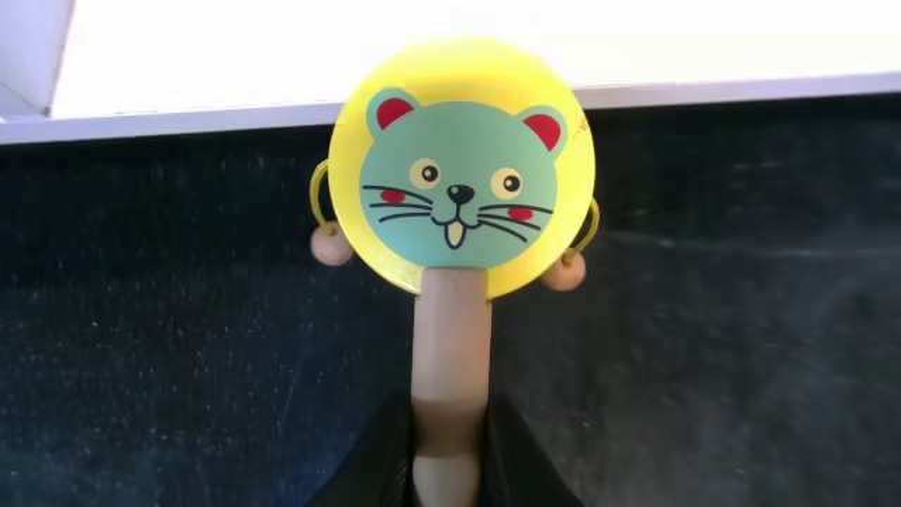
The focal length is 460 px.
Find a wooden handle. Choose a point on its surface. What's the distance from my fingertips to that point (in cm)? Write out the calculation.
Where the fingertips would meet: at (449, 399), depth ≈ 9.9 cm
Wooden handle: at (452, 326), depth ≈ 9.1 cm
Forward = object depth - fingertip depth = 9.1 - 9.9 = -0.8 cm
Right of the fingertips ≈ 0.1 cm
Down from the fingertips ≈ -1.7 cm
Straight-line distance = sqrt(forward^2 + right^2 + down^2) = sqrt((-0.8)^2 + 0.1^2 + (-1.7)^2) = 1.9 cm
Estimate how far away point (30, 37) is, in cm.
13.3
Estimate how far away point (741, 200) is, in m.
0.232
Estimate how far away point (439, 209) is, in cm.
9.3
